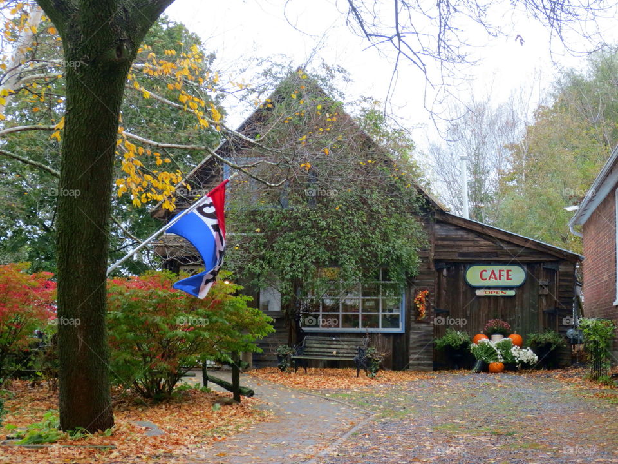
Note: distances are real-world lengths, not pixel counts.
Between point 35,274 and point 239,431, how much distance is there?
4519 mm

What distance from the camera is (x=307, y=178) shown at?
1655 cm

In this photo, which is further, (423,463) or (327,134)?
(327,134)

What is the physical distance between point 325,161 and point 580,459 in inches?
420

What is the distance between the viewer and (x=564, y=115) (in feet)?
111

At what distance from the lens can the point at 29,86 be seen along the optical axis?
11.5 metres

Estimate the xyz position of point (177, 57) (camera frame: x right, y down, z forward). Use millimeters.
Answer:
(-2733, -3647, 13875)

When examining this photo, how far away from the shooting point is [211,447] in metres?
7.43

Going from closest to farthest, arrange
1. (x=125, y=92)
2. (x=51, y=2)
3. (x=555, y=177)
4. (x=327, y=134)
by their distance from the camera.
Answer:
(x=51, y=2) → (x=125, y=92) → (x=327, y=134) → (x=555, y=177)

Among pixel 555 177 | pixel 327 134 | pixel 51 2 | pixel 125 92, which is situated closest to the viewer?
pixel 51 2

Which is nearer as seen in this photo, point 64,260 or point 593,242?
point 64,260

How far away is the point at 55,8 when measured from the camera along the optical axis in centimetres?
664

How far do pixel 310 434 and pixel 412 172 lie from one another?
10548mm

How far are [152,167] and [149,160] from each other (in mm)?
640

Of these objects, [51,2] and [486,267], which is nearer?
[51,2]

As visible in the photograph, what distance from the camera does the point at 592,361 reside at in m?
14.5

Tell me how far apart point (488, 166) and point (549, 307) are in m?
21.8

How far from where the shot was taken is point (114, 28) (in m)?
6.40

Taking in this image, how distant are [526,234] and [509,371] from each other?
708 inches

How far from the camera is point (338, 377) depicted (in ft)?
50.7

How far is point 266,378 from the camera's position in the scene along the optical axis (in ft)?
50.0

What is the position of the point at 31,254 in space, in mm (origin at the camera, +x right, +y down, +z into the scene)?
(-10191, 817, 24453)

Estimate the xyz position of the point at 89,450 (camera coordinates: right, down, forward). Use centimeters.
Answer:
(-219, 217, 664)
